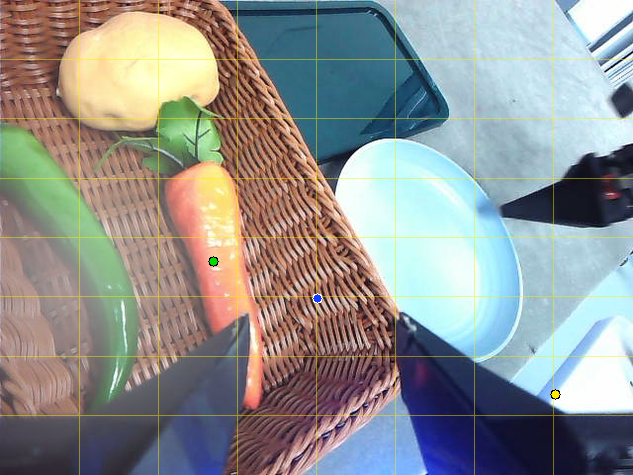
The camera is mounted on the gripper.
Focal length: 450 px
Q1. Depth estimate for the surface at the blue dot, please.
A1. Roughly 29.2 cm.

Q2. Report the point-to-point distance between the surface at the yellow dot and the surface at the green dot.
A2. Roughly 35.1 cm.

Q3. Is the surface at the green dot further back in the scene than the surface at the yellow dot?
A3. No.

